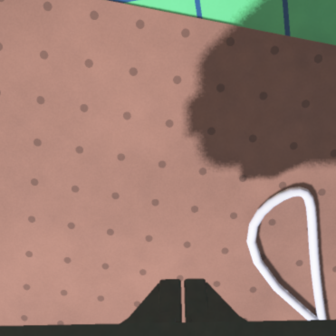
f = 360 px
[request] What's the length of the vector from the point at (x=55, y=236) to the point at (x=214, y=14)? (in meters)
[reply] 0.14 m
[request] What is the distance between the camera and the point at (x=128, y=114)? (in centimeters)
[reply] 17 cm
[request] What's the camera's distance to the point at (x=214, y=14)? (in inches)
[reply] 6 in
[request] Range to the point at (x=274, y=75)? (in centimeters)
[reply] 17 cm
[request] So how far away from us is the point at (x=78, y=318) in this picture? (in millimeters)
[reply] 205 mm
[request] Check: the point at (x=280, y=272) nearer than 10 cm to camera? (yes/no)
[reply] no
